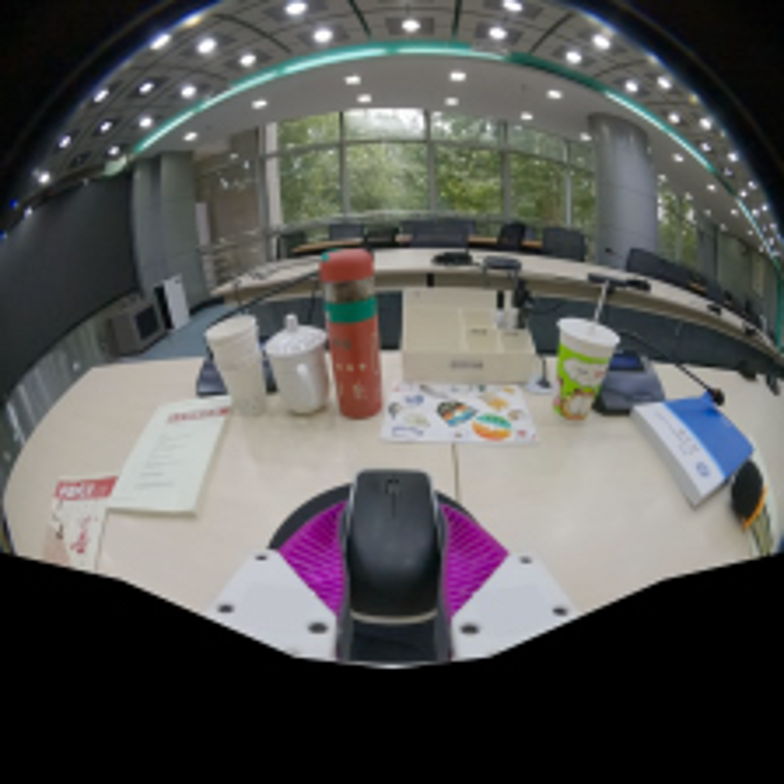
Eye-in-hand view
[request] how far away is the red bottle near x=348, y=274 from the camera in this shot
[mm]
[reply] Around 329 millimeters.
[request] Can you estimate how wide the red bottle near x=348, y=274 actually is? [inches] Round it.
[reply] Around 2 inches.
